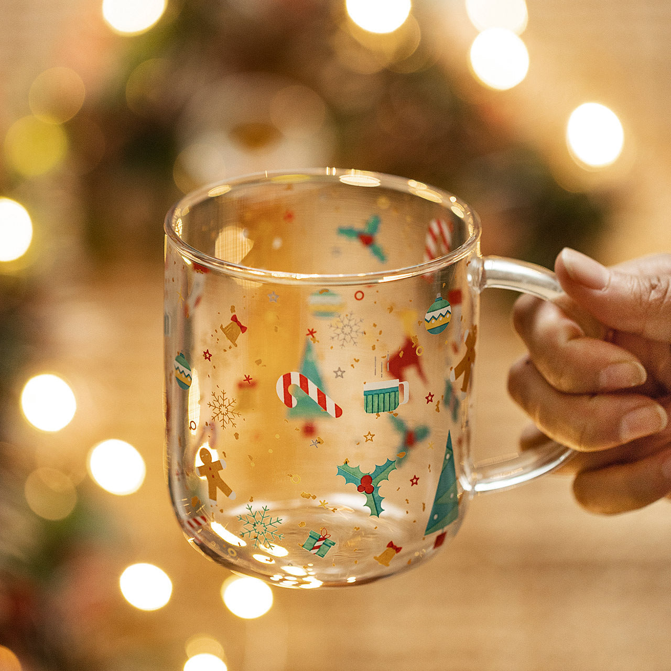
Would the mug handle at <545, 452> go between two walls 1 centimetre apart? No.
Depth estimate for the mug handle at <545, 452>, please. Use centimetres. 36.4 centimetres.
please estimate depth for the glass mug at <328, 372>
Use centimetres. 30.3 centimetres.
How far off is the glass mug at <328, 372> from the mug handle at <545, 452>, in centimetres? 9.2 centimetres.
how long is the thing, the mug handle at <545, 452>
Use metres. 0.063 metres.
